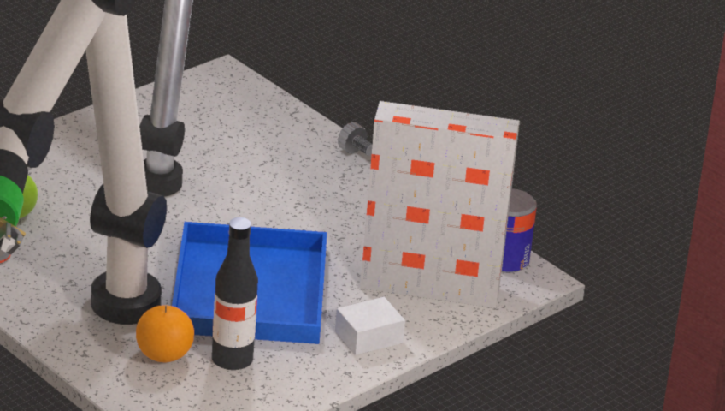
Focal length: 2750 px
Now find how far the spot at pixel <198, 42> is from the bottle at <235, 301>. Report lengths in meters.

approximately 2.51 m

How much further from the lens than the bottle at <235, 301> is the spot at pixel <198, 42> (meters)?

approximately 2.45 m

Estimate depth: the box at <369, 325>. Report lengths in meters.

approximately 3.97 m

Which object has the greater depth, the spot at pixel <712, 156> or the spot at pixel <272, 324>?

the spot at pixel <712, 156>

